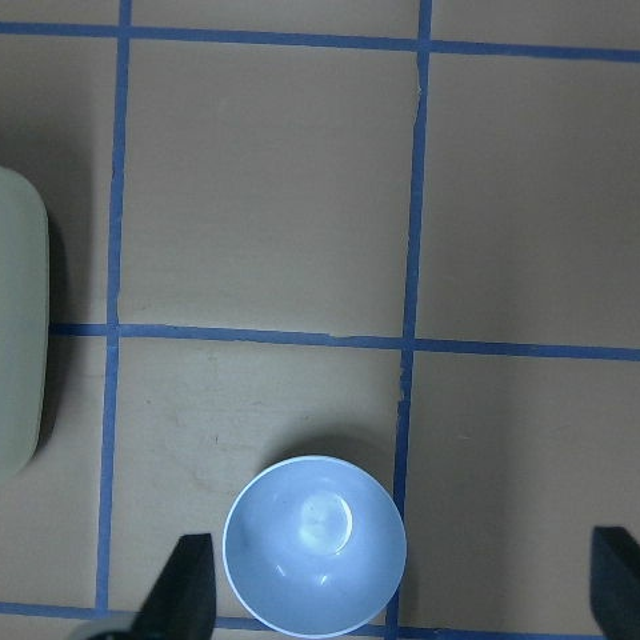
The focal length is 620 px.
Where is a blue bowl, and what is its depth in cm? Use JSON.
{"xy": [315, 536], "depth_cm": 50.8}
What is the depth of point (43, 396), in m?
0.495
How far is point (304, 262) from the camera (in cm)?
50.0
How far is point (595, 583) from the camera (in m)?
0.143
